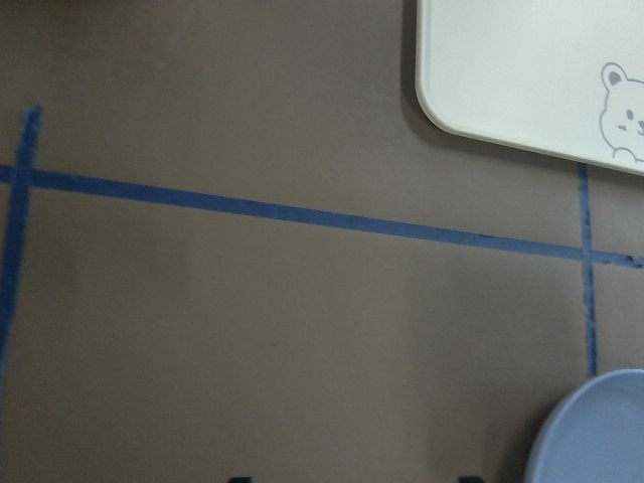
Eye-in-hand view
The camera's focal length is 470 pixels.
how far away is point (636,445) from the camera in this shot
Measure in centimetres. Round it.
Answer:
36 centimetres
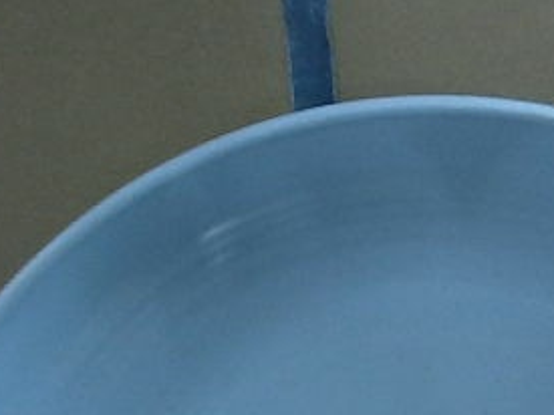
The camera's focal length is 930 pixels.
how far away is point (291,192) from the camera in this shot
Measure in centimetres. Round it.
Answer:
17 centimetres
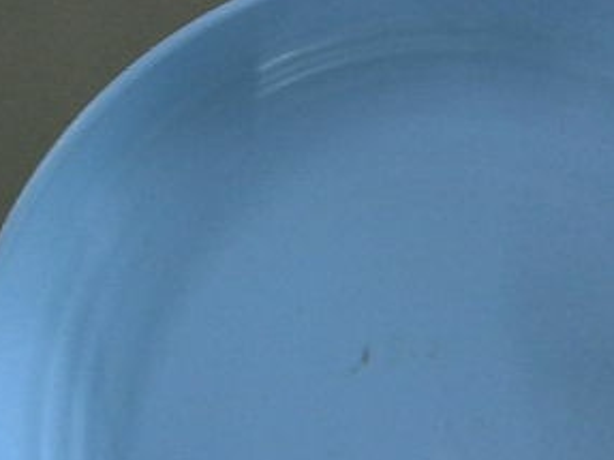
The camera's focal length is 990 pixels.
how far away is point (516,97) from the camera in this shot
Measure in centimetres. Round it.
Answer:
21 centimetres
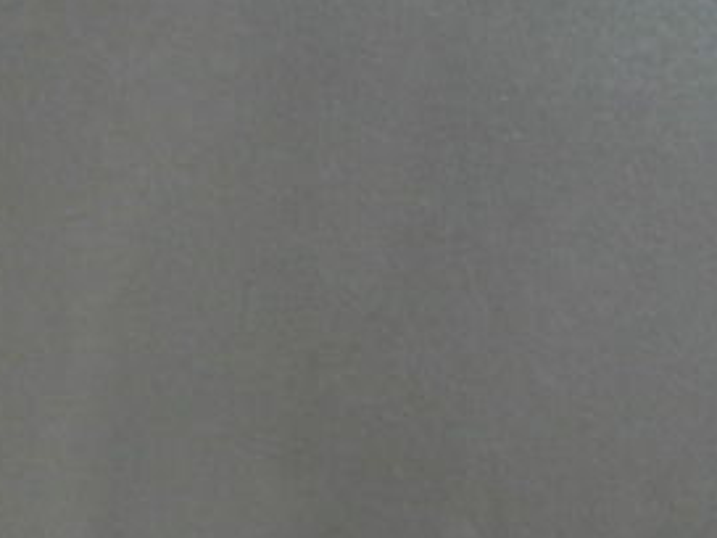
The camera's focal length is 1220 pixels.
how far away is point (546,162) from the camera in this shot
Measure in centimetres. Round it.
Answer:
16 centimetres
